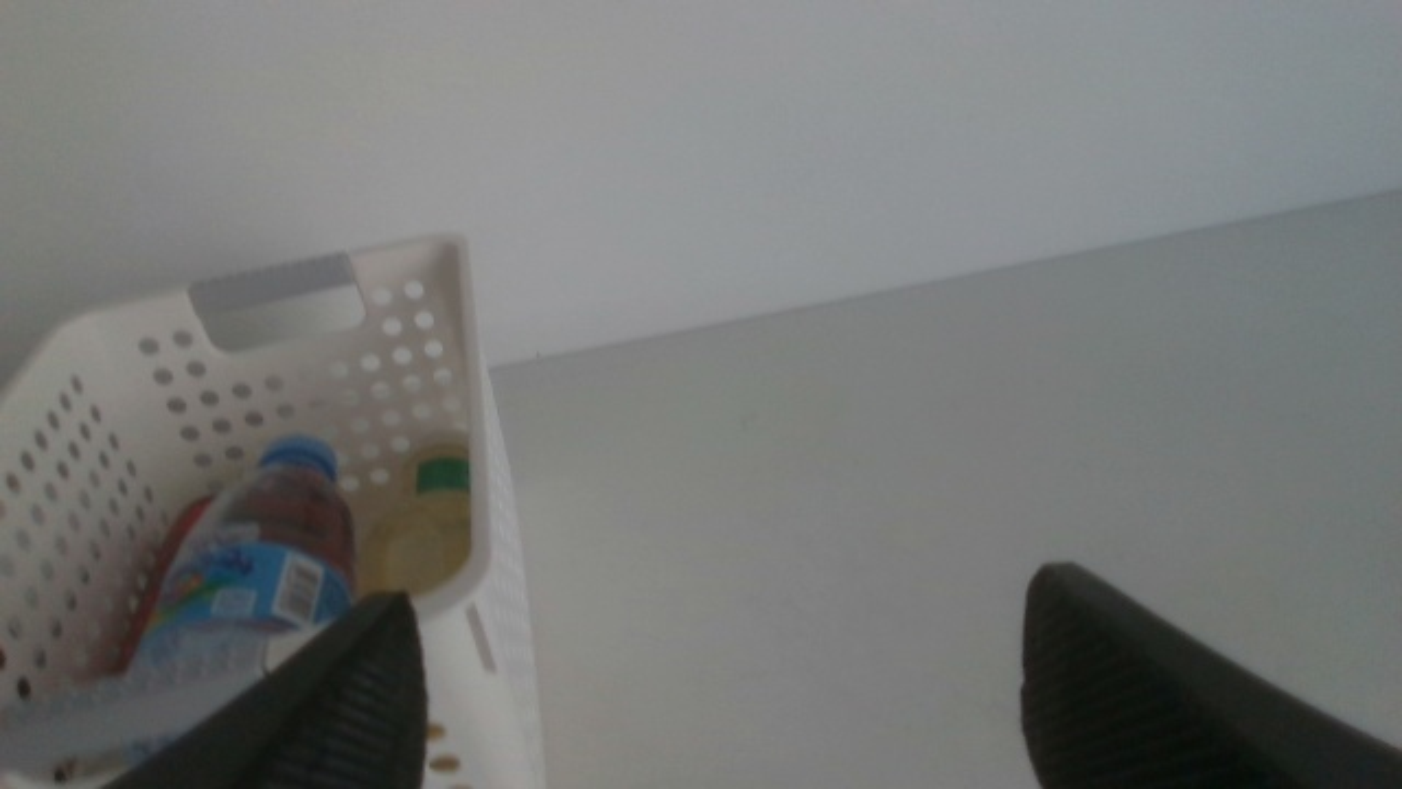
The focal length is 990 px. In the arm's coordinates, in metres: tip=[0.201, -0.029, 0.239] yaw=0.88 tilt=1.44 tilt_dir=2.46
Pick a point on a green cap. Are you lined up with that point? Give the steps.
Green cap: at (445, 474)
Going straight down, the gripper lands: below the picture
Gap right in the picture ~ -0.138 m
Gap up in the picture ~ 0.293 m
Picture right, in the arm's axes = (cos(yaw), sin(yaw)) = (cos(0.88), sin(0.88)) = (0.637, 0.771)
Picture up, in the arm's axes = (-sin(yaw), cos(yaw)) = (-0.771, 0.637)
Move = gap right * picture right + gap up * picture up = -0.138 * (0.637, 0.771) + 0.293 * (-0.771, 0.637) = (-0.314, 0.080) m
Goal = tip + move = (0.201, -0.029) + (-0.314, 0.080) = (-0.113, 0.051) m
Length of the move = sqrt((-0.314)**2 + 0.080**2) = 0.324 m
Lined up (within 0.02 m)? 0.324 >= 0.02, so no
